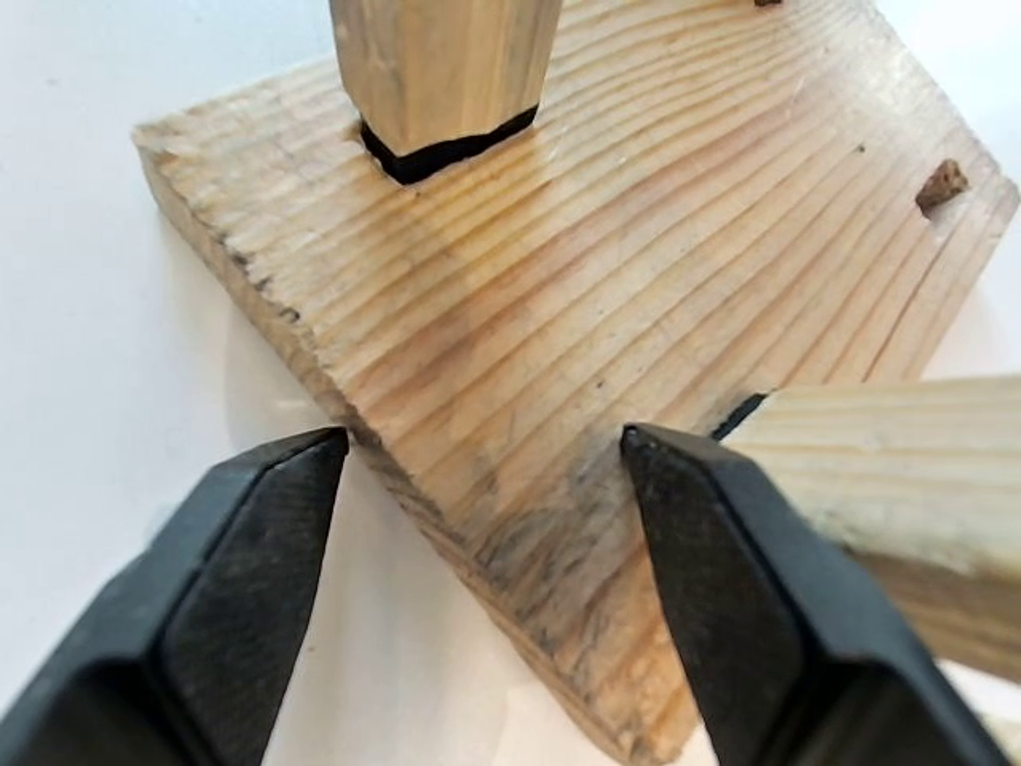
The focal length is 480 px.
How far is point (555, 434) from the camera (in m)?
0.10
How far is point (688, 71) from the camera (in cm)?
14.8
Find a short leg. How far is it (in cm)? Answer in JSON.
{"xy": [449, 63], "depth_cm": 8.7}
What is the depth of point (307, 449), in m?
0.08
